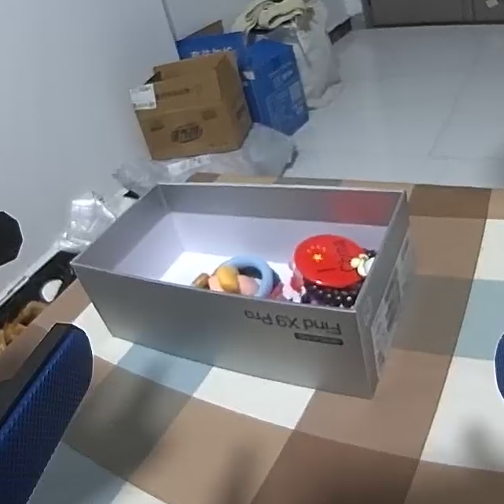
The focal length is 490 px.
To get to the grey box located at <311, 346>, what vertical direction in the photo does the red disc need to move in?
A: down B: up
A
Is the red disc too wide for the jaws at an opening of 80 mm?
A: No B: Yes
A
